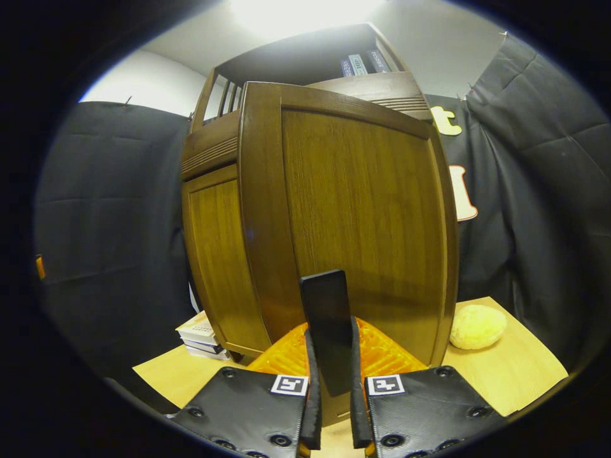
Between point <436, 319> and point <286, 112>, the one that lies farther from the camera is point <436, 319>.
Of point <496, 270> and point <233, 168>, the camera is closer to point <233, 168>.
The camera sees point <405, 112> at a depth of 244 millimeters.
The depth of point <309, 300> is 125 millimeters.
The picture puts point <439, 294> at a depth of 249 millimeters.
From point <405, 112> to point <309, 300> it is 326 millimeters.
